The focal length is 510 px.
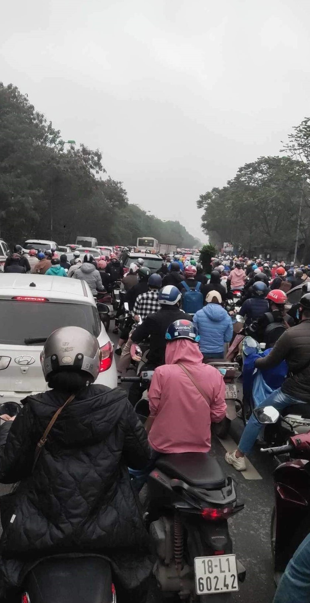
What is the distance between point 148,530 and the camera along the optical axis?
2957mm

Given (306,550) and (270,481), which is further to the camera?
(270,481)

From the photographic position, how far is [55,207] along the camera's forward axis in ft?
151

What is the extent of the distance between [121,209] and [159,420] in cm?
7040

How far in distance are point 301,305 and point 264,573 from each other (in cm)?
199

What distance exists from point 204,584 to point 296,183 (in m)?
41.4

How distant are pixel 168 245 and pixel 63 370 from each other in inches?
2440

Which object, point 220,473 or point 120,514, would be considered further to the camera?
point 220,473

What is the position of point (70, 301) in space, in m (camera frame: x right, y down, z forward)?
(-0.77, 0.00, 4.60)

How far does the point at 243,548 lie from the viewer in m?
3.49

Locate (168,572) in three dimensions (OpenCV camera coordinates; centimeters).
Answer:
(7, 140, 261)

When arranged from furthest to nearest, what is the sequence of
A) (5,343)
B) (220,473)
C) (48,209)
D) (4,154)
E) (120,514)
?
(48,209), (4,154), (5,343), (220,473), (120,514)

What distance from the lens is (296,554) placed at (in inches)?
88.5

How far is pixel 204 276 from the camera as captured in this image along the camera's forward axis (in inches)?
451

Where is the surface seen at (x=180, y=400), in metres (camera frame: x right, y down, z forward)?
(0.15, 0.57, 2.92)

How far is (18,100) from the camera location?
113 feet

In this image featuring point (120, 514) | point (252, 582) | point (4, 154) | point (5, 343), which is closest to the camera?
point (120, 514)

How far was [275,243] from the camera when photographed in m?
53.2

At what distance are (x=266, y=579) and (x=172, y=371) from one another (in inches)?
58.4

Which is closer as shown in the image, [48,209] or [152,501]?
[152,501]

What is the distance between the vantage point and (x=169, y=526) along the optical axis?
266 cm

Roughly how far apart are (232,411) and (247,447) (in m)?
0.97

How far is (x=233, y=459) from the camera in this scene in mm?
4737
